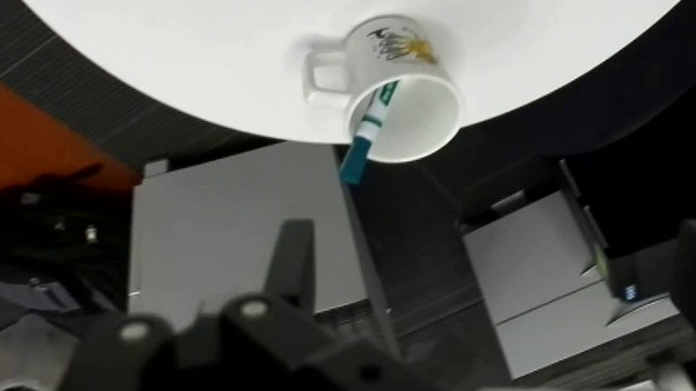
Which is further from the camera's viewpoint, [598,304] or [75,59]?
[598,304]

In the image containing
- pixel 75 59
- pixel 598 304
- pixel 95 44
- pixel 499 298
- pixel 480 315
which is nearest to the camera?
pixel 95 44

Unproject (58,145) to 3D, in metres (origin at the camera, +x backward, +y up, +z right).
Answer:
(-1.595, 0.118, -0.682)

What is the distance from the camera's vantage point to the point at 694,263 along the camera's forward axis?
0.149 metres

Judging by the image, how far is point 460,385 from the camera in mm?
3123

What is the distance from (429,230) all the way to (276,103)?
5.113 feet

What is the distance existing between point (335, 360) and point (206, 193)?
1.469m

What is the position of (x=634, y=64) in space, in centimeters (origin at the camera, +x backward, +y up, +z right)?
(-115.7, 23.2, 50.6)

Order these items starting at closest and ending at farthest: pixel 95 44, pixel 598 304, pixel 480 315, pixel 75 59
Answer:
pixel 95 44 → pixel 75 59 → pixel 598 304 → pixel 480 315

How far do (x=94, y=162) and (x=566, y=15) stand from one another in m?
1.330

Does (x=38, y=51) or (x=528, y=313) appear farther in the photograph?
(x=528, y=313)

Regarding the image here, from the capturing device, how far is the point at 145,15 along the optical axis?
51.1 cm

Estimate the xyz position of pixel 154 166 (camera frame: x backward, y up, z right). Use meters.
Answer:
(-1.646, 0.071, -0.473)

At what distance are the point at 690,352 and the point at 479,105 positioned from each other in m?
1.431

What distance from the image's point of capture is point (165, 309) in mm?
1355

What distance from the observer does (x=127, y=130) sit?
159.6 cm

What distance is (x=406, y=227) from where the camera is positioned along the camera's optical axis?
2.085 metres

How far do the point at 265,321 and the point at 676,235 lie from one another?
4.854ft

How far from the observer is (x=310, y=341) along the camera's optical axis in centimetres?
10.7

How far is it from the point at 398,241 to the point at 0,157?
1138 millimetres

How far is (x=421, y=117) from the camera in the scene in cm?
54.8

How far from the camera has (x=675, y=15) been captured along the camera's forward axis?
3.605ft

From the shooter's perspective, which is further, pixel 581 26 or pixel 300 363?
pixel 581 26
